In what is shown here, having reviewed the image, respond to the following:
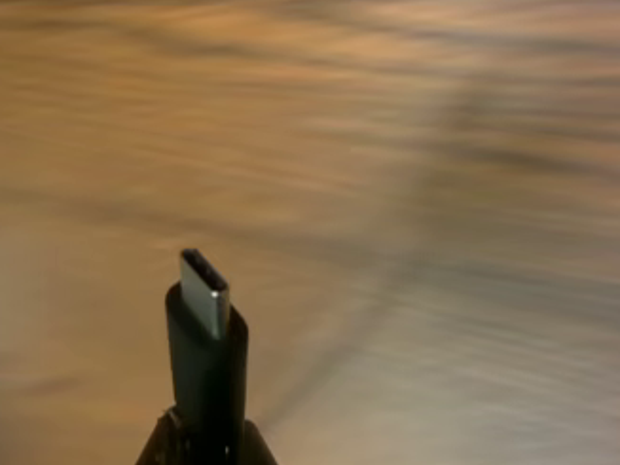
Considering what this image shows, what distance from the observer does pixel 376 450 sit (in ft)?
0.721

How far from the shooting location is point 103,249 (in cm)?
23.8

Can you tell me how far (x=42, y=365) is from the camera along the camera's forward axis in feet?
0.888

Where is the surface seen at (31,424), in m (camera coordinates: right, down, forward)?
(-0.136, 0.094, 0.286)

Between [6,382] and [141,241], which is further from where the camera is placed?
[6,382]

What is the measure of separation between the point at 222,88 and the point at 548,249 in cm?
11.0

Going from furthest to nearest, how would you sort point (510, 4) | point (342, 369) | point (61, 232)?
point (61, 232), point (342, 369), point (510, 4)

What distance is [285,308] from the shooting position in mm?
217

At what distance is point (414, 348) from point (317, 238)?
0.153 ft

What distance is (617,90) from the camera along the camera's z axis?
16.5cm

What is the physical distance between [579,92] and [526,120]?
14 mm

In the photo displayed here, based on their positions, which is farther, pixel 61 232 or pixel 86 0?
pixel 61 232

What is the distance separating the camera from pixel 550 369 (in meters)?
0.191

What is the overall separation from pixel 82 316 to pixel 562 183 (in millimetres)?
188

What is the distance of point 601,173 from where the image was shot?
0.563 ft

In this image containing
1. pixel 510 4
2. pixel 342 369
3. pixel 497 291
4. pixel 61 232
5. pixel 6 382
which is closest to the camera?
pixel 510 4

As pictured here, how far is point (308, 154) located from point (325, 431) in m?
0.101

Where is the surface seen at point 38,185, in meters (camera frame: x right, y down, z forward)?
(-0.112, -0.020, 0.241)

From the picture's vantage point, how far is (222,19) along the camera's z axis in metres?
0.194

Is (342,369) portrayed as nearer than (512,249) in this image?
No

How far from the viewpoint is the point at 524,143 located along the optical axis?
0.176 m

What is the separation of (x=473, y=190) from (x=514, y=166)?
0.013m

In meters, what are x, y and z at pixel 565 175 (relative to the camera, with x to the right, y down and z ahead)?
(0.068, -0.015, 0.175)
